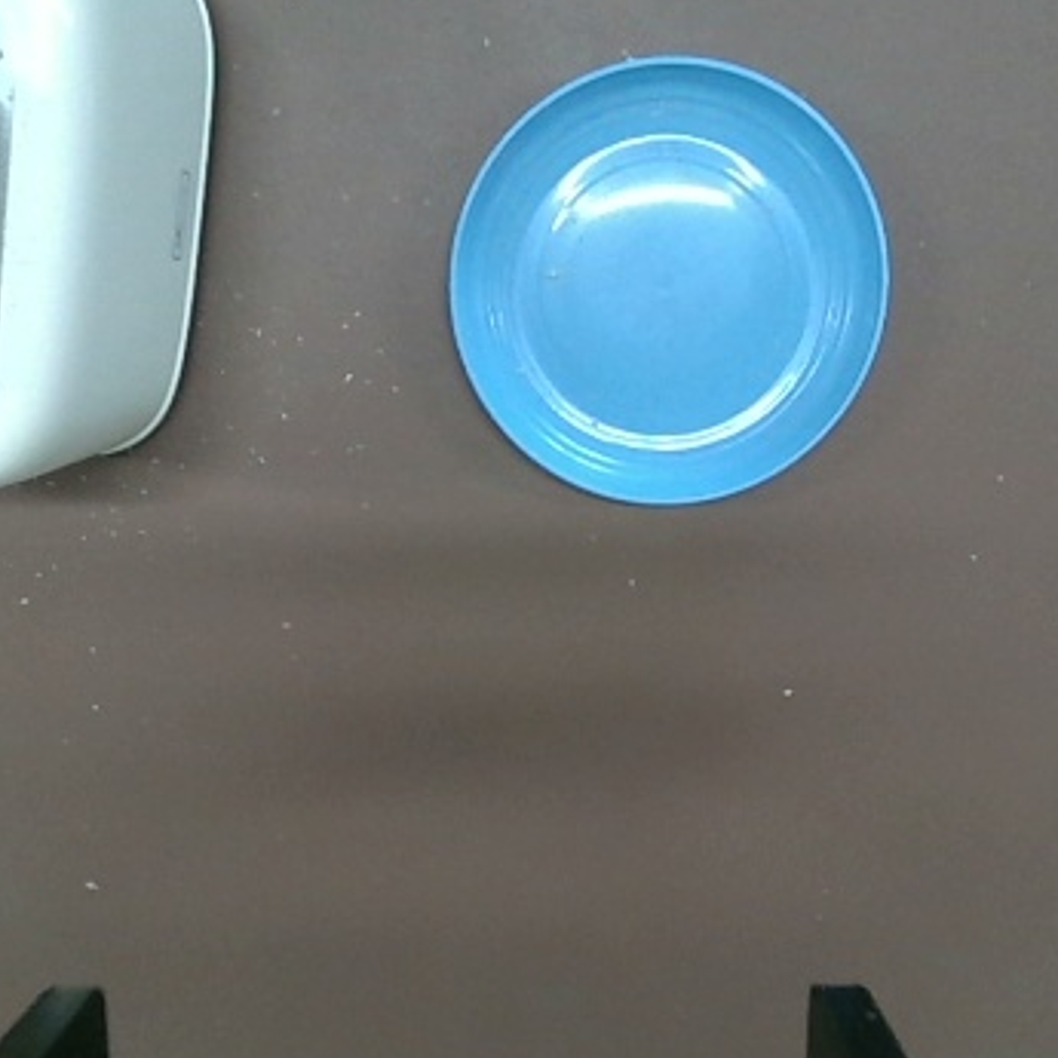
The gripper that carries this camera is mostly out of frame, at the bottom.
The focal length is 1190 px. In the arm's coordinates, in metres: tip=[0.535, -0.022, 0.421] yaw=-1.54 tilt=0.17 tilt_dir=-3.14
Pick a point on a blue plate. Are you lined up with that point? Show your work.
Blue plate: at (667, 249)
Where the gripper would land: (520, 461)
Gap right in the picture ≈ 0.070 m
Gap up in the picture ≈ 0.099 m
Picture right, in the arm's axes = (cos(yaw), sin(yaw)) = (cos(-1.54), sin(-1.54)) = (0.031, -1.000)
Picture up, in the arm's axes = (-sin(yaw), cos(yaw)) = (1.000, 0.031)
Move = gap right × picture right + gap up × picture up = 0.070 × (0.031, -1.000) + 0.099 × (1.000, 0.031) = (0.101, -0.067) m
Target = tip + move = (0.535, -0.022) + (0.101, -0.067) = (0.636, -0.089) m
Distance to move = √(0.101² + (-0.067)²) = 0.121 m
Lined up (within 0.02 m)? 0.121 ≥ 0.02, so no
